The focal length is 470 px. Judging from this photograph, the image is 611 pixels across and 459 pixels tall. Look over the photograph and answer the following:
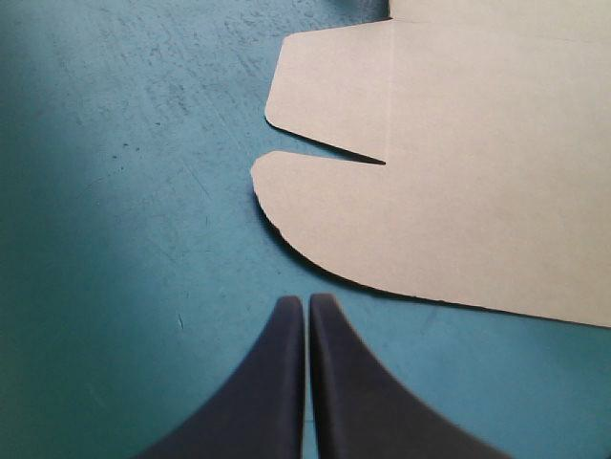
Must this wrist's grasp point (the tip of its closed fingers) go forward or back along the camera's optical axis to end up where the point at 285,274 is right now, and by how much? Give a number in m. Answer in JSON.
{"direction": "forward", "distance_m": 0.172}

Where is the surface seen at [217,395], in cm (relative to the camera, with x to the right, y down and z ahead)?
(-1.4, 3.0, 7.6)

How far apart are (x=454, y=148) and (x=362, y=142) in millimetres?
71

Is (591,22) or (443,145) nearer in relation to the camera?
(443,145)

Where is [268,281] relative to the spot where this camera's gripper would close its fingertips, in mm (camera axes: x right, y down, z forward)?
(-22, 15, 168)

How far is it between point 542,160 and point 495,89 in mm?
82

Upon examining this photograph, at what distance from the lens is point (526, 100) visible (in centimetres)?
39.8

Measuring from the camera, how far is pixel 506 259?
304 mm

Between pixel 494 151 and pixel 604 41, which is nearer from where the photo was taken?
pixel 494 151

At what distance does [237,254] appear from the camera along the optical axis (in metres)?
0.30

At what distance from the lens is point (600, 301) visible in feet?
0.95

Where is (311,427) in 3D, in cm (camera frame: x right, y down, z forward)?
(0.5, 11.2, 24.0)

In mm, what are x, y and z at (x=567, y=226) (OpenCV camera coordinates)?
(179, 14, 322)

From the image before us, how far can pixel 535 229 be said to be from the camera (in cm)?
31.9

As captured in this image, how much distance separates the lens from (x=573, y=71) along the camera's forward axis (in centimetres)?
42.5

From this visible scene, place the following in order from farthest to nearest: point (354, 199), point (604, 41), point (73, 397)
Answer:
point (604, 41) > point (354, 199) > point (73, 397)

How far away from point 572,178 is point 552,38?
0.18 m

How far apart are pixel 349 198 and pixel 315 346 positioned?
23.9 cm

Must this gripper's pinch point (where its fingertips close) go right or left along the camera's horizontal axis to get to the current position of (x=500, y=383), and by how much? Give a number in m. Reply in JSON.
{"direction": "right", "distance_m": 0.105}

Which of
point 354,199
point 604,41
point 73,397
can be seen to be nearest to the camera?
point 73,397

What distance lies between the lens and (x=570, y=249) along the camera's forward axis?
12.23 inches

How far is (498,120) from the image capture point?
1.257 ft

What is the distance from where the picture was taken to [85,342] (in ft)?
0.86

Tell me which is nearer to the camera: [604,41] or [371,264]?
[371,264]

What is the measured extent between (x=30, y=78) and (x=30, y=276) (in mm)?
192

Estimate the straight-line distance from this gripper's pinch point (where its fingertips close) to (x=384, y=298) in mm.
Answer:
173

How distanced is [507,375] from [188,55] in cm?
34.7
